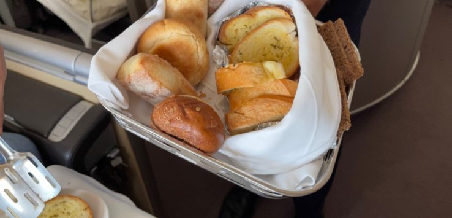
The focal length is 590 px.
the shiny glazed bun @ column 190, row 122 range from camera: 58cm
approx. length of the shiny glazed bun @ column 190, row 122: 8cm
